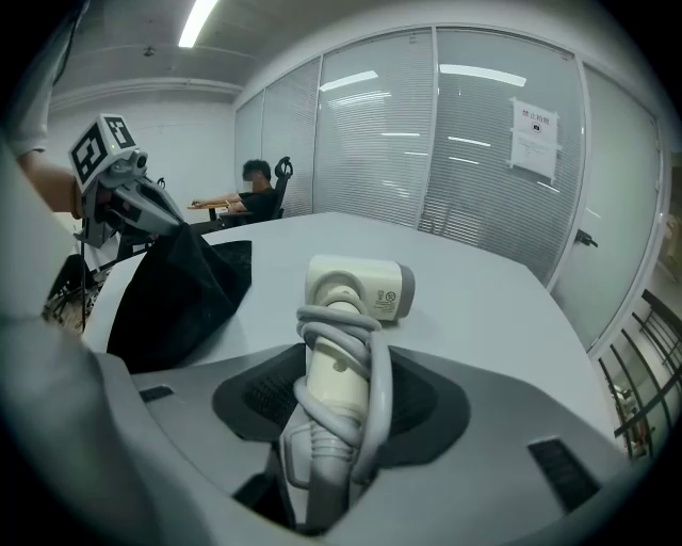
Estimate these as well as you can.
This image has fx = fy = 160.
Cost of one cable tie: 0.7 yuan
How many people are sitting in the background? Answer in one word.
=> One
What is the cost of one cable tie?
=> One cable tie costs 0.7 yuan.
Which one is farther, camera-wise: the spot at pixel (247, 239) or the spot at pixel (237, 224)?
=> the spot at pixel (237, 224)
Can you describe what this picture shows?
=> A fisheye view of an office shows a pale hair dryer with its cord wrapped around it in front of a white table, while another gripper on the left holds a black cloth and a person sits in the background near glass partitions.
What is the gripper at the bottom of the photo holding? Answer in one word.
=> Hairdryer
Given 5 inches, is the handle at (341, 385) nearer the camera than that?
=> yes
What distance separates the spot at pixel (341, 261) from the camera? (in inches) No need to be exact.
=> ~6 inches
